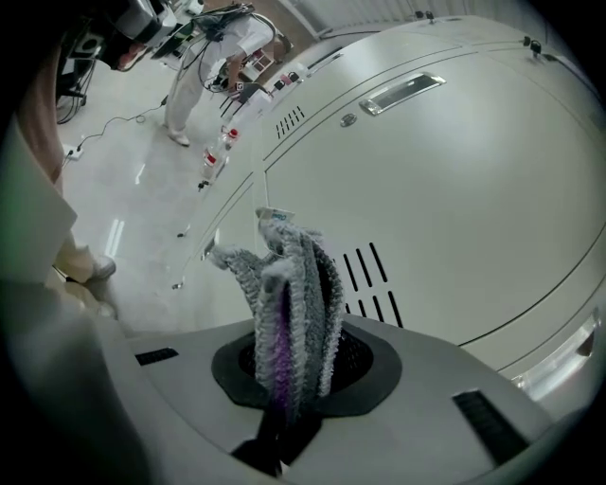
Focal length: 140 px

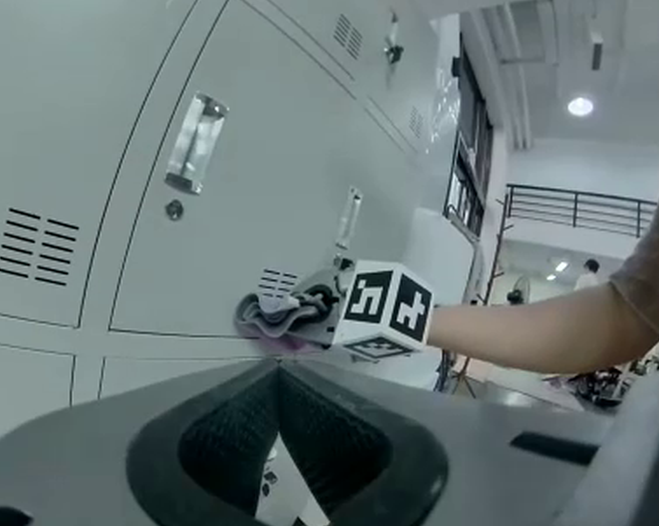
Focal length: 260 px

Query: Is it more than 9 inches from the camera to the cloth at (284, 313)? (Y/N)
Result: Y
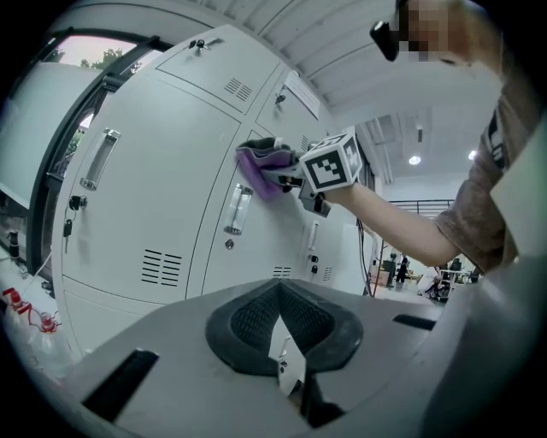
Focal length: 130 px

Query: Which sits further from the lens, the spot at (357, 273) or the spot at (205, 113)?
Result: The spot at (357, 273) sits farther back.
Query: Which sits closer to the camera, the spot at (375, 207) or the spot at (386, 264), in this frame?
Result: The spot at (375, 207), it seems.
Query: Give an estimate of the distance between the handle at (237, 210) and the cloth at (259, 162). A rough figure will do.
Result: About 4 inches, straight-line.
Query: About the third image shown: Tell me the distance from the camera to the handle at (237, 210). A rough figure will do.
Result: 11 inches from the camera.
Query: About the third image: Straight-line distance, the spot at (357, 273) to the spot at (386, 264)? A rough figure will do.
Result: Around 177 inches.
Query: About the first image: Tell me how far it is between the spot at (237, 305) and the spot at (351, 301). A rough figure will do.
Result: About 7 inches.
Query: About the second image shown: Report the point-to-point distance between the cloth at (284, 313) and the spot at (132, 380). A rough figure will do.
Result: It comes to 8 inches.
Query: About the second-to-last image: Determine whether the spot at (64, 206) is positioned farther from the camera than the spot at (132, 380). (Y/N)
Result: N
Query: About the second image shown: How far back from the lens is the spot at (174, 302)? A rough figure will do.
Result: Somewhere near 10 inches.
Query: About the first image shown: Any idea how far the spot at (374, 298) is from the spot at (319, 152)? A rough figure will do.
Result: My estimate is 6 inches.
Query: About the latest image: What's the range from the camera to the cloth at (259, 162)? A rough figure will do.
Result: 10 inches or so.
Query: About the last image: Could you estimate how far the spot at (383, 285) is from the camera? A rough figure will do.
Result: About 132 inches from the camera.
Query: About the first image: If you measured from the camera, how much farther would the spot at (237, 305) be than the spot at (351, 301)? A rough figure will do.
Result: Around 4 inches, I think.
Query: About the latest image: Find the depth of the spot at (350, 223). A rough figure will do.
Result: Close to 28 inches.
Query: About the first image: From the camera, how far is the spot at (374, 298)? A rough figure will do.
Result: That's 3 inches.
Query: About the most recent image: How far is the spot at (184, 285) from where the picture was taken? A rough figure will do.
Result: 8 inches.
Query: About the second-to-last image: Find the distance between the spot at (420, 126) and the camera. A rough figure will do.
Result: Depth: 25 inches.
